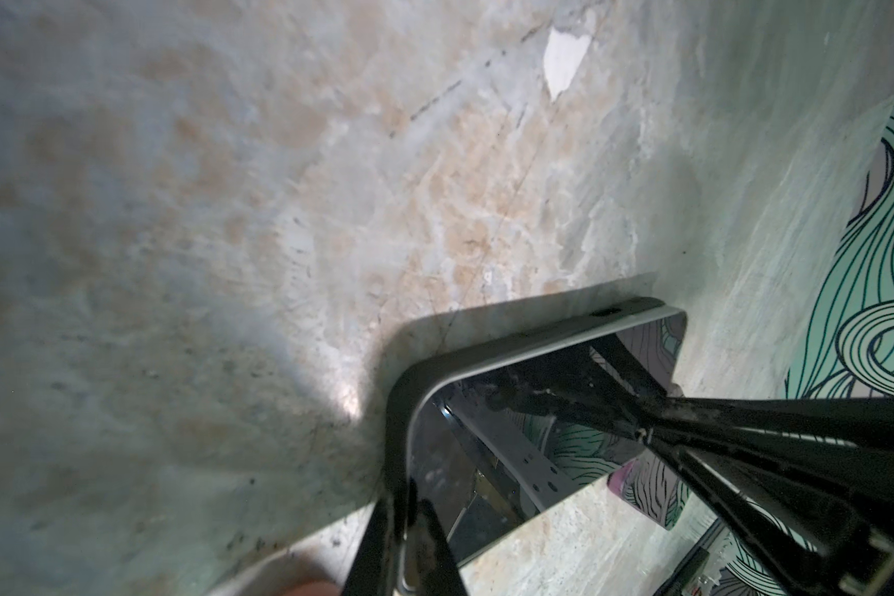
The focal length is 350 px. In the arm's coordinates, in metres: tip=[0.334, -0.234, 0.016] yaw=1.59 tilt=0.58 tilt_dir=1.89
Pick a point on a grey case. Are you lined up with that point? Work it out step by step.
Grey case: at (393, 418)
Where the gripper would land: (381, 493)
Offset right in the picture ≈ 0.001 m
Offset up in the picture ≈ 0.026 m
Picture right, in the arm's axes = (cos(yaw), sin(yaw)) = (cos(1.59), sin(1.59)) = (-0.019, 1.000)
Picture up, in the arm's axes = (-sin(yaw), cos(yaw)) = (-1.000, -0.019)
Move = offset right * picture right + offset up * picture up = 0.001 * (-0.019, 1.000) + 0.026 * (-1.000, -0.019) = (-0.026, 0.001) m
Target = tip + move = (0.334, -0.234) + (-0.026, 0.001) = (0.308, -0.233) m
Length of the move = sqrt((-0.026)^2 + 0.001^2) = 0.026 m
Lined up (within 0.02 m)? 0.026 >= 0.02, so no
